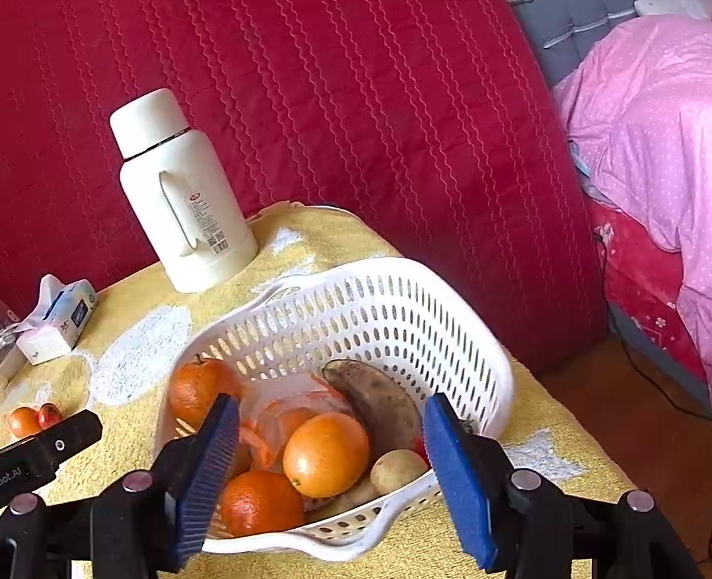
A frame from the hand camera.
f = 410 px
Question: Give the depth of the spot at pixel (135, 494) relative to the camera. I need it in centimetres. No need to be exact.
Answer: 7 cm.

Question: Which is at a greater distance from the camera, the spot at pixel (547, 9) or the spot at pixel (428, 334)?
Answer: The spot at pixel (547, 9).

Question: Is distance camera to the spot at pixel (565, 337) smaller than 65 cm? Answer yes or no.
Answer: No.

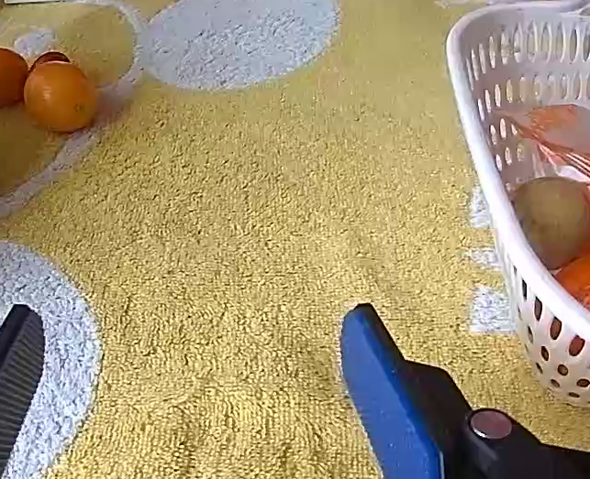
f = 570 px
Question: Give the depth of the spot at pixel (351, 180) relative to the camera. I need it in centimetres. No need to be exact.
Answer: 24 cm.

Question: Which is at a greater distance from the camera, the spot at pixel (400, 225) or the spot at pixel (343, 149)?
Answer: The spot at pixel (343, 149).

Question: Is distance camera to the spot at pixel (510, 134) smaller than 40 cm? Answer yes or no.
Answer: Yes.

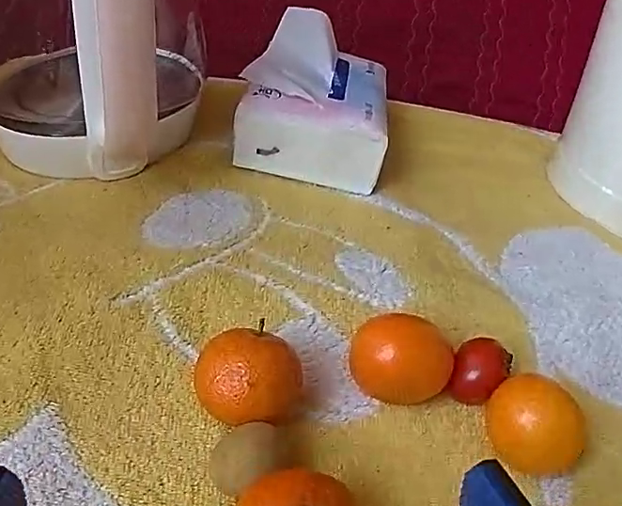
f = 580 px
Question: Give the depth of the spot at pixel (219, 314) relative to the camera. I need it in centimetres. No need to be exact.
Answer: 25 cm.

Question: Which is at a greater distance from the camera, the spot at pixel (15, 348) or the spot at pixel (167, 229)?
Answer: The spot at pixel (167, 229).

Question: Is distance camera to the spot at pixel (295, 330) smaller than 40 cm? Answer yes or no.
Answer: Yes.

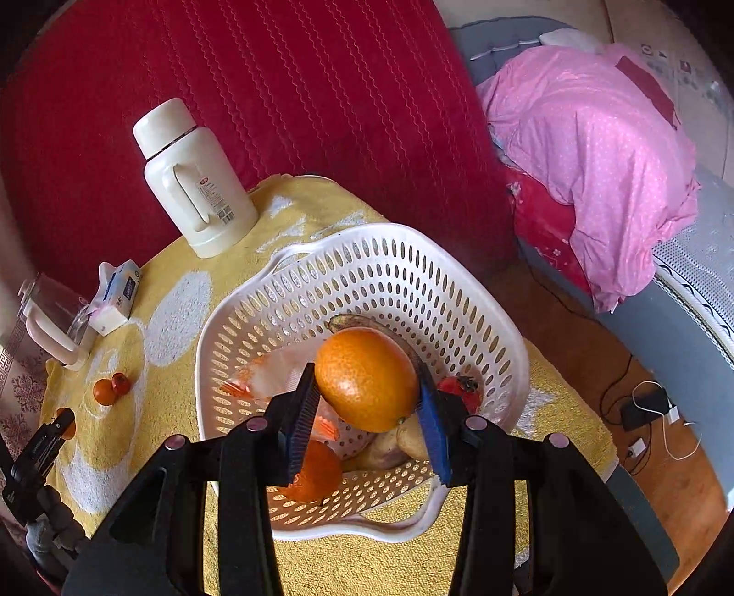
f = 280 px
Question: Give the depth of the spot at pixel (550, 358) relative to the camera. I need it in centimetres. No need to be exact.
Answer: 81 cm.

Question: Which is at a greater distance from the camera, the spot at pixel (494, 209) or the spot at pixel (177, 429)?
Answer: The spot at pixel (494, 209).

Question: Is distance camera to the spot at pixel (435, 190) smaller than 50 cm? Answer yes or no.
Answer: No.

